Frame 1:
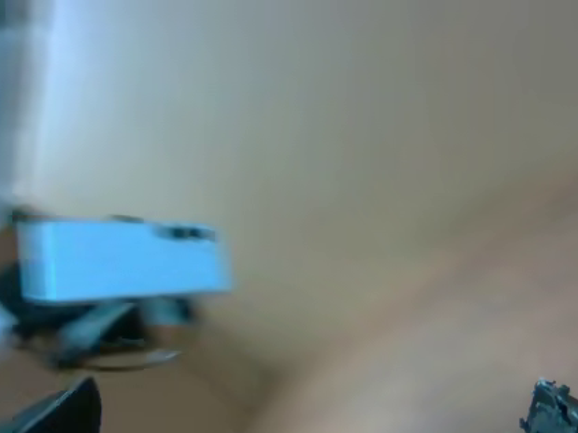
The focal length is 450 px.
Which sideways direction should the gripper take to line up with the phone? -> left
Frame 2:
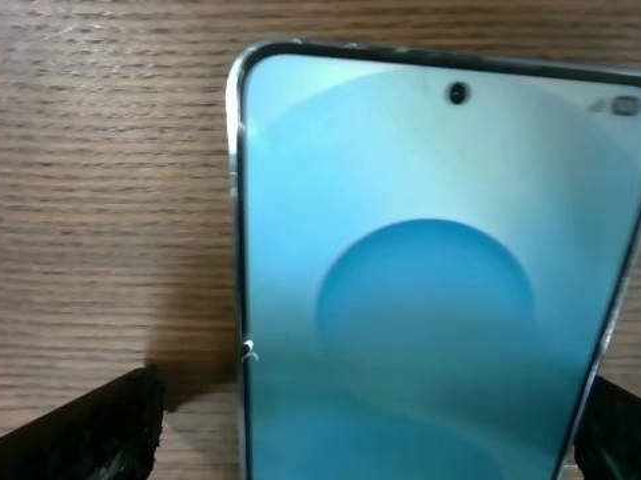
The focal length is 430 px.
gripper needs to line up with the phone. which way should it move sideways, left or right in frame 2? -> right
